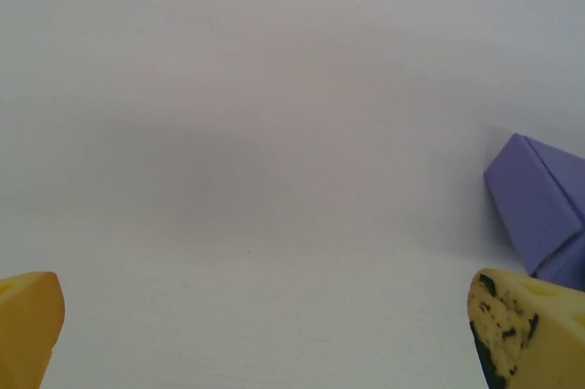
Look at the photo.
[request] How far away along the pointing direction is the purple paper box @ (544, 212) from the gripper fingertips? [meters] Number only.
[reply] 0.126
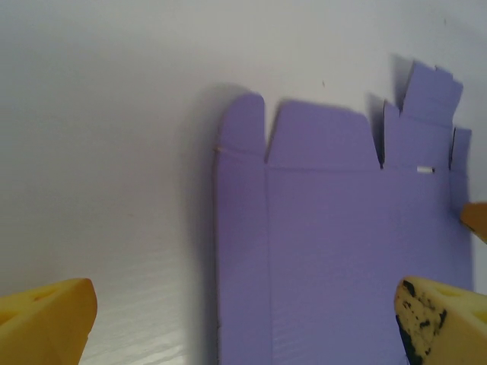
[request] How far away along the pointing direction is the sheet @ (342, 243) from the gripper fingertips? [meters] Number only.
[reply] 0.087
